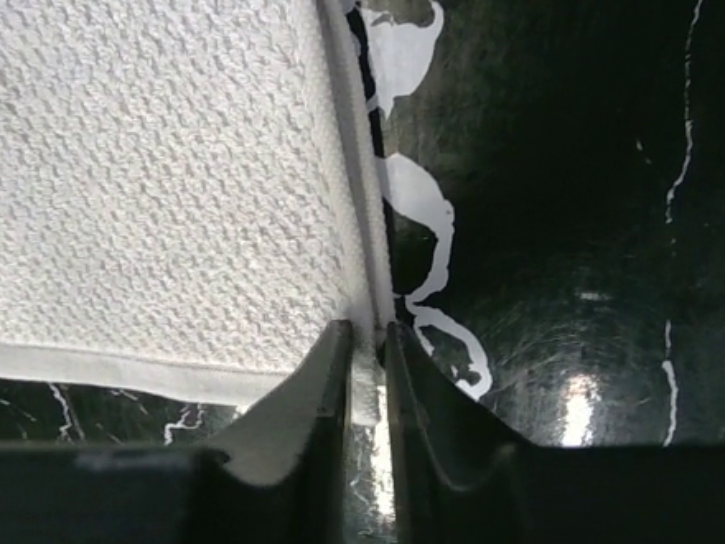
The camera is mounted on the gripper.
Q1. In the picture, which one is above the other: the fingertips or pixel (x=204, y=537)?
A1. the fingertips

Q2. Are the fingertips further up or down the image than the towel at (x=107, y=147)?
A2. down

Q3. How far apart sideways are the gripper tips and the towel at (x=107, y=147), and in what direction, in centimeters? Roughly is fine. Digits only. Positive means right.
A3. -6

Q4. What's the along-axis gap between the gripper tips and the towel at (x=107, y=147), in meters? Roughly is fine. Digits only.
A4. 0.03

